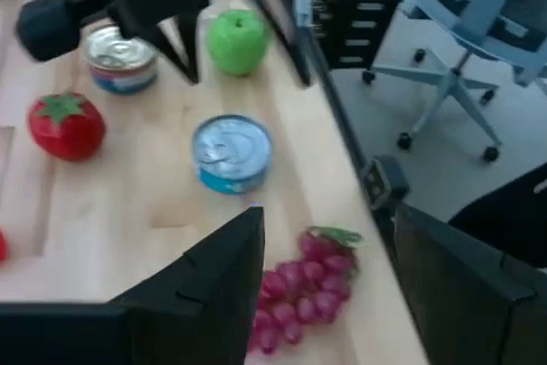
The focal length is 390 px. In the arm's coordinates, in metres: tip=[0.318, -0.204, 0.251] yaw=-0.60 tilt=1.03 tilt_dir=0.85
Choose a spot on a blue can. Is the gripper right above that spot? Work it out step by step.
Blue can: pixel (230, 154)
Where the gripper would land: below the image
Offset right in the image ≈ -0.036 m
Offset up in the image ≈ 0.197 m
Image right, in the arm's axes = (cos(yaw), sin(yaw)) = (cos(-0.60), sin(-0.60)) = (0.825, -0.565)
Image up, in the arm's axes = (-sin(yaw), cos(yaw)) = (0.565, 0.825)
Move = offset right · image right + offset up · image up = -0.036 · (0.825, -0.565) + 0.197 · (0.565, 0.825) = (0.082, 0.183) m
New position = tip + move = (0.318, -0.204) + (0.082, 0.183) = (0.400, -0.021) m
Distance to move = √(0.082² + 0.183²) = 0.201 m
Lined up (within 0.02 m)? 0.201 ≥ 0.02, so no
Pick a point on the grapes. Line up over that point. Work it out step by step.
Grapes: pixel (306, 291)
Where the gripper would land: below the image
Offset right in the image ≈ 0.041 m
Offset up in the image ≈ 0.058 m
Image right, in the arm's axes = (cos(yaw), sin(yaw)) = (cos(-0.60), sin(-0.60)) = (0.825, -0.565)
Image up, in the arm's axes = (-sin(yaw), cos(yaw)) = (0.565, 0.825)
Move = offset right · image right + offset up · image up = 0.041 · (0.825, -0.565) + 0.058 · (0.565, 0.825) = (0.067, 0.025) m
New position = tip + move = (0.318, -0.204) + (0.067, 0.025) = (0.385, -0.179) m
Distance to move = √(0.067² + 0.025²) = 0.072 m
Lined up already (within 0.02 m)? 0.072 ≥ 0.02, so no
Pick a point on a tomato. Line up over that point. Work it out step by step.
Tomato: pixel (67, 126)
Where the gripper would land: below the image
Offset right in the image ≈ -0.188 m
Offset up in the image ≈ 0.190 m
Image right, in the arm's axes = (cos(yaw), sin(yaw)) = (cos(-0.60), sin(-0.60)) = (0.825, -0.565)
Image up, in the arm's axes = (-sin(yaw), cos(yaw)) = (0.565, 0.825)
Move = offset right · image right + offset up · image up = -0.188 · (0.825, -0.565) + 0.190 · (0.565, 0.825) = (-0.048, 0.263) m
New position = tip + move = (0.318, -0.204) + (-0.048, 0.263) = (0.270, 0.059) m
Distance to move = √((-0.048)² + 0.263²) = 0.267 m
Lined up already (within 0.02 m)? 0.267 ≥ 0.02, so no
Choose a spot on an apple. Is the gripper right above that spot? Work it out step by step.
Apple: pixel (239, 41)
Where the gripper would land: below the image
Offset right in the image ≈ -0.043 m
Offset up in the image ≈ 0.345 m
Image right, in the arm's axes = (cos(yaw), sin(yaw)) = (cos(-0.60), sin(-0.60)) = (0.825, -0.565)
Image up, in the arm's axes = (-sin(yaw), cos(yaw)) = (0.565, 0.825)
Move = offset right · image right + offset up · image up = -0.043 · (0.825, -0.565) + 0.345 · (0.565, 0.825) = (0.159, 0.309) m
New position = tip + move = (0.318, -0.204) + (0.159, 0.309) = (0.477, 0.105) m
Distance to move = √(0.159² + 0.309²) = 0.348 m
Lined up (within 0.02 m)? 0.348 ≥ 0.02, so no
